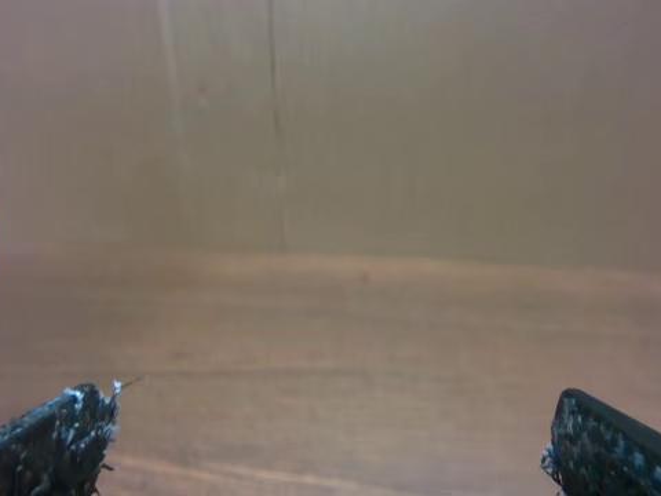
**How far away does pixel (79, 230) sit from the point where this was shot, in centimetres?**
about 71.2 cm

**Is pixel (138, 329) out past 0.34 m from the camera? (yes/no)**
yes

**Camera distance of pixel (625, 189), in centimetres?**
about 55.0 cm

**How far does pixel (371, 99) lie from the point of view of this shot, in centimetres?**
about 56.0 cm

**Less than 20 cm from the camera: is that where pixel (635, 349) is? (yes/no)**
no

